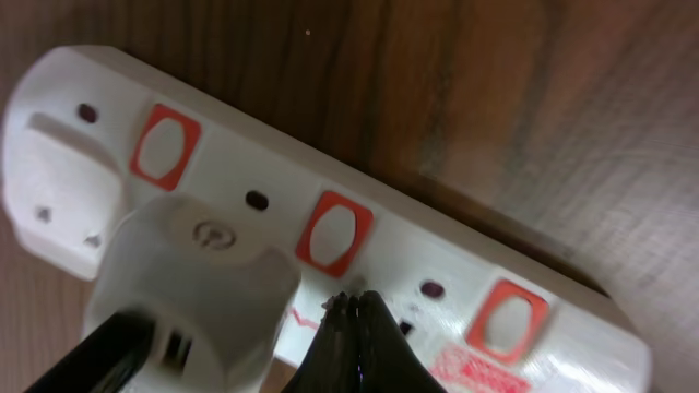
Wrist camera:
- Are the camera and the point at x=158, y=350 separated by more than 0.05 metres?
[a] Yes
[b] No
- a
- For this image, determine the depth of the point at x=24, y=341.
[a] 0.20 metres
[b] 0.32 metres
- a
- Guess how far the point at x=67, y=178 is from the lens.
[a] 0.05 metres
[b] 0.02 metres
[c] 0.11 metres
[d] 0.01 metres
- c
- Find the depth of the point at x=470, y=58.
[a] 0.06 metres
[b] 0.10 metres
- b
